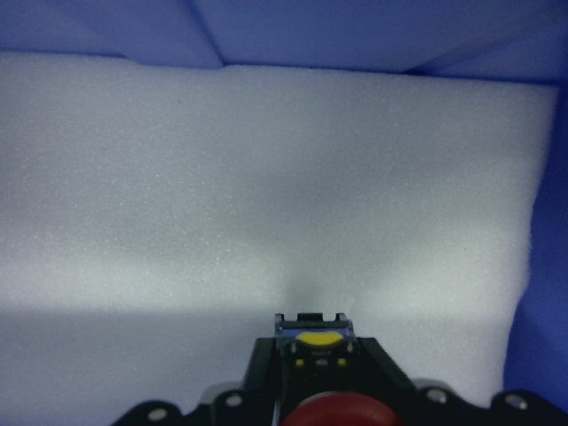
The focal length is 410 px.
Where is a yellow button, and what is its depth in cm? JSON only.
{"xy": [311, 337], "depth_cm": 14.3}
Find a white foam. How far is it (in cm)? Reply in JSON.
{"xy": [182, 206], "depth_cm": 18.2}
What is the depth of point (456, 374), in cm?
20.0
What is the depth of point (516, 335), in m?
0.200
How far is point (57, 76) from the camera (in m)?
0.169
